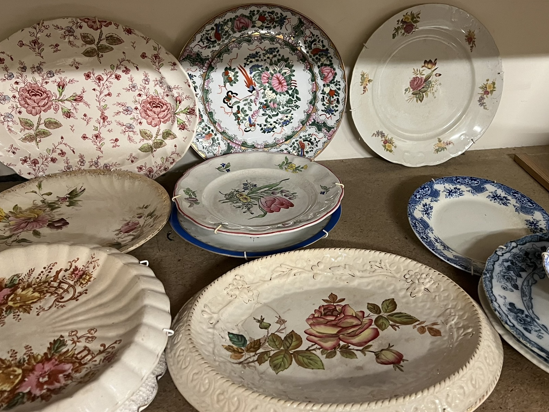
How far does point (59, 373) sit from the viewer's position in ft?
1.77

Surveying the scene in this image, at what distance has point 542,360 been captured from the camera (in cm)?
58

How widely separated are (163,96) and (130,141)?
12 centimetres

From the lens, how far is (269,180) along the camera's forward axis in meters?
0.94

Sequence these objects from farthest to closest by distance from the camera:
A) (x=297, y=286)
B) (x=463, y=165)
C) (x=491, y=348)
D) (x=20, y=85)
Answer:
(x=463, y=165) > (x=20, y=85) > (x=297, y=286) > (x=491, y=348)

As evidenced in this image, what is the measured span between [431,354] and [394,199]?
0.45 m

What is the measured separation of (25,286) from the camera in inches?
26.0

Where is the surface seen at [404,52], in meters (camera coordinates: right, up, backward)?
(0.30, 0.35, -1.02)

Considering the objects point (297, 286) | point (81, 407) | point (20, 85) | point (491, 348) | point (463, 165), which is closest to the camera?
point (81, 407)

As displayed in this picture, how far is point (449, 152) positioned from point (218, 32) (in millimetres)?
609

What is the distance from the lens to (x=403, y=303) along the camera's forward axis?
68cm

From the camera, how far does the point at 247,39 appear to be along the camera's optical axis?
3.19 ft

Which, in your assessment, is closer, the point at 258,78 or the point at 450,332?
the point at 450,332

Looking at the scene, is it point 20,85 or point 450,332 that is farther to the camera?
point 20,85

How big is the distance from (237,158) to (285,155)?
104mm

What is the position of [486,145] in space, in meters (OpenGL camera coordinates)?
(0.59, 0.17, -1.22)

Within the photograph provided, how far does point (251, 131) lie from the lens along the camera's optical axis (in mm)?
1035

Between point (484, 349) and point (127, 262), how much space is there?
0.50 meters

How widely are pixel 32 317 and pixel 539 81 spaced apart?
1.21 metres

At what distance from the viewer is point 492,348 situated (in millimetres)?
575

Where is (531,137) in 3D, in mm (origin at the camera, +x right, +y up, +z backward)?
(718, 193, -1217)

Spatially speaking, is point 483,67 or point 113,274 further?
point 483,67

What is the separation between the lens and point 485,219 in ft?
2.91
